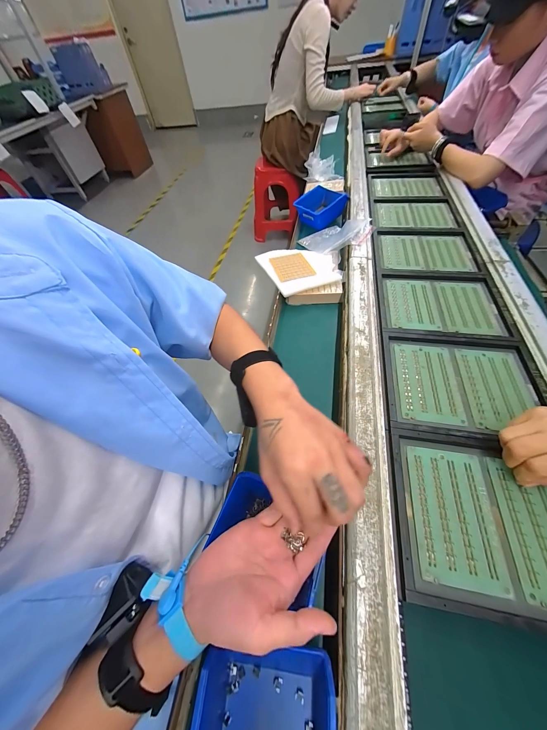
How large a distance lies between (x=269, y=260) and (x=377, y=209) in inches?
13.50

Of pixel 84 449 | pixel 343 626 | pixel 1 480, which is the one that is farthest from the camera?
pixel 343 626

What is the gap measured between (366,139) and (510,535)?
1367mm

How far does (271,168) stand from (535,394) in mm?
1854

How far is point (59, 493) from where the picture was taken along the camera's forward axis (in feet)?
0.611

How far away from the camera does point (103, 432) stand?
0.649ft

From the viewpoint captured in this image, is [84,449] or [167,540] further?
[167,540]

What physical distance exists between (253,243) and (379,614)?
2278mm

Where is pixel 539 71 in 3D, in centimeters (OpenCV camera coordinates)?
(66.5, -73.4, 64.0)

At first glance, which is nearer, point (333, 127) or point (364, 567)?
point (364, 567)

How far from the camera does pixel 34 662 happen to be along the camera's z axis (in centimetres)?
17.6

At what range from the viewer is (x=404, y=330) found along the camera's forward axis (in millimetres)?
456

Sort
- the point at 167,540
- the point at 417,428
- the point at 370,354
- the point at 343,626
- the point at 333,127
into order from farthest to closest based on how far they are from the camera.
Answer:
the point at 333,127 > the point at 370,354 > the point at 417,428 > the point at 167,540 > the point at 343,626

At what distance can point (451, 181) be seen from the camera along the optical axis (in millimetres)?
774

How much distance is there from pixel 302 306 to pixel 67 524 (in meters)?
0.524

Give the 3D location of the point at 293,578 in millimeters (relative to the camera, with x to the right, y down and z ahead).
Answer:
(19, 201, 241)

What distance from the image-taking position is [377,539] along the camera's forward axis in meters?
0.278

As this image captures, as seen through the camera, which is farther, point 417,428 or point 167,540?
point 417,428

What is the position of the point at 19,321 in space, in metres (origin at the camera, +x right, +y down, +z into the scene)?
(-0.158, -0.027, 0.159)

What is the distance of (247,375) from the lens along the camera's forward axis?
31.1 centimetres

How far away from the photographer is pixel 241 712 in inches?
10.10

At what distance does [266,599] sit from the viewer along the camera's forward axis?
221 millimetres

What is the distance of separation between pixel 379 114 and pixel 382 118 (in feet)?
0.084
